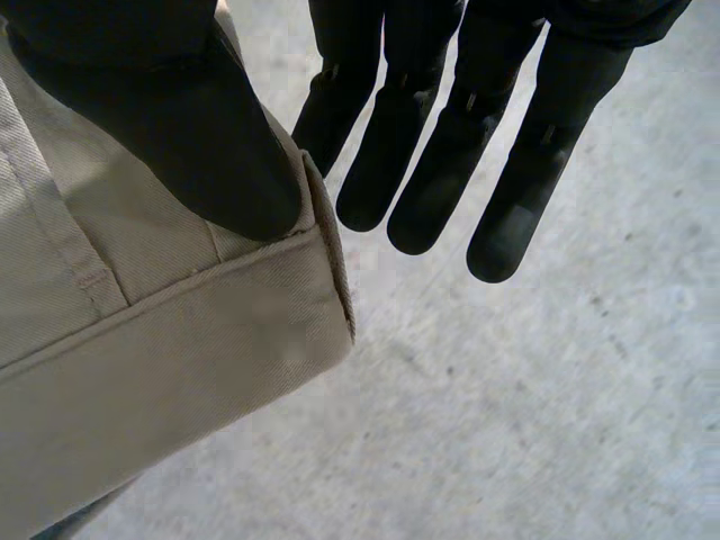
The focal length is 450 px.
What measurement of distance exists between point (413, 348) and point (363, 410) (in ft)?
0.373

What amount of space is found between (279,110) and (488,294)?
1.476ft

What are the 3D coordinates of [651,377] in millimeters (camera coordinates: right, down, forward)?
(455, 171, 675)

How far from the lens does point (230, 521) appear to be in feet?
1.900

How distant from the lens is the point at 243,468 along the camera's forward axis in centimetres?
59.5

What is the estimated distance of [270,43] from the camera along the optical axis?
0.759m

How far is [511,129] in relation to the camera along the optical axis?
2.496 ft

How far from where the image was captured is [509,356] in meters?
0.663

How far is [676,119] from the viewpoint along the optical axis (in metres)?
0.796

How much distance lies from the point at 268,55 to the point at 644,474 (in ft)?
2.894

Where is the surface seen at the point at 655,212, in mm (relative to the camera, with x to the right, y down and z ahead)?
(507, -92, 744)

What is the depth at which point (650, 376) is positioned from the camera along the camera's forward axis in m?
0.676

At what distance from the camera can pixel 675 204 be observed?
75.1 cm

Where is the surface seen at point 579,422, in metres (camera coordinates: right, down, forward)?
(0.331, 0.231, 0.650)

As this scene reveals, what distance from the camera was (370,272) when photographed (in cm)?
67.5

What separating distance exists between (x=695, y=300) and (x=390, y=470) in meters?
0.560

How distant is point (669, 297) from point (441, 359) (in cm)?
39.4

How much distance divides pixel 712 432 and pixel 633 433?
0.412ft

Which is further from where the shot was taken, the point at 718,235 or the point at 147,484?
the point at 718,235
